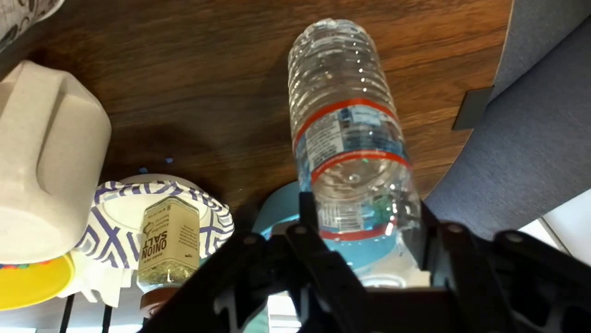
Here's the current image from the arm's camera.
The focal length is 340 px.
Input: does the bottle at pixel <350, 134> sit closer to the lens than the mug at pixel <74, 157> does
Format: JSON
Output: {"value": true}
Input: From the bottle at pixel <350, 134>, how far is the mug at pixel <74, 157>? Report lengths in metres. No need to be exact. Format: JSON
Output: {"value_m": 0.18}
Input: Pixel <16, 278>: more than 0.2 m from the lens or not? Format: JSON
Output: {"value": true}
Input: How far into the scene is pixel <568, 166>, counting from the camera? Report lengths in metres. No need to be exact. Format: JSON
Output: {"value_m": 1.10}
